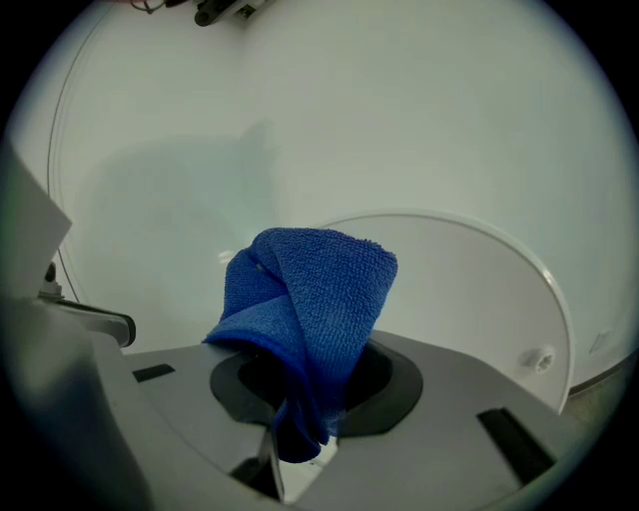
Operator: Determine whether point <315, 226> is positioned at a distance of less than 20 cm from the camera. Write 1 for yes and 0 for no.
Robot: 0
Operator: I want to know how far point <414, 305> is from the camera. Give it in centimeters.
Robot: about 33.3 cm
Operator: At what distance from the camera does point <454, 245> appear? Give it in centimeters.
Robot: about 26.9 cm
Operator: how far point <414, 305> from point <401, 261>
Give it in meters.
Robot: about 0.119 m
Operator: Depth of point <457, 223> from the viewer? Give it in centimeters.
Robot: about 25.4 cm
